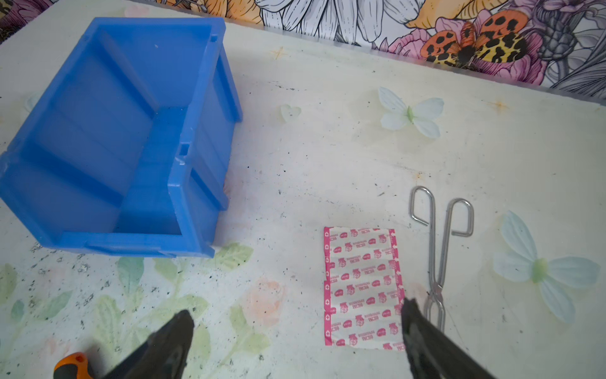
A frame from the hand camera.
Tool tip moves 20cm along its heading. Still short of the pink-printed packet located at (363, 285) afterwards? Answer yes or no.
No
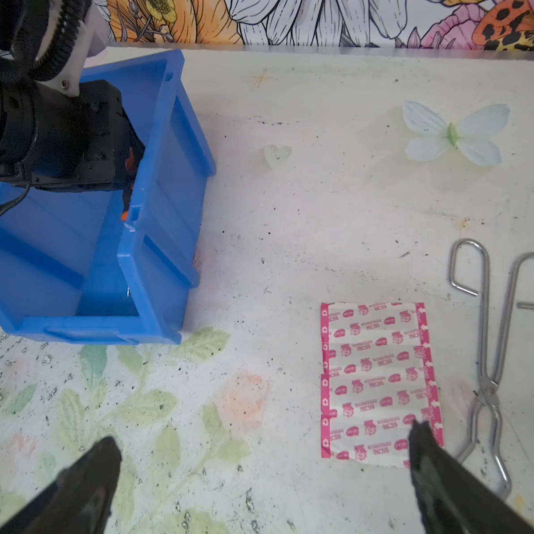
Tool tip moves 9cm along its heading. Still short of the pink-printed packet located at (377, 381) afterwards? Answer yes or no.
Yes
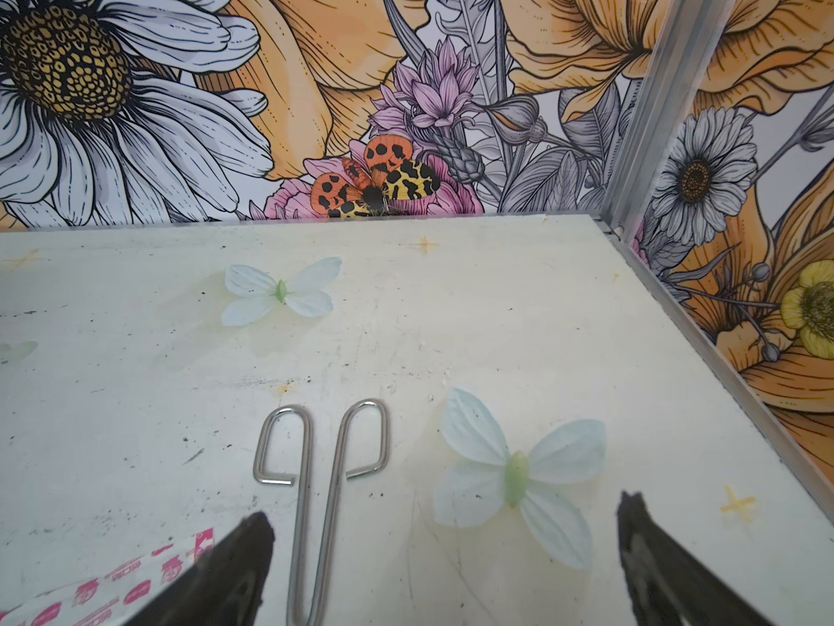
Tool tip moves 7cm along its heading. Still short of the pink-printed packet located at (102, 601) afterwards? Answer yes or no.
No
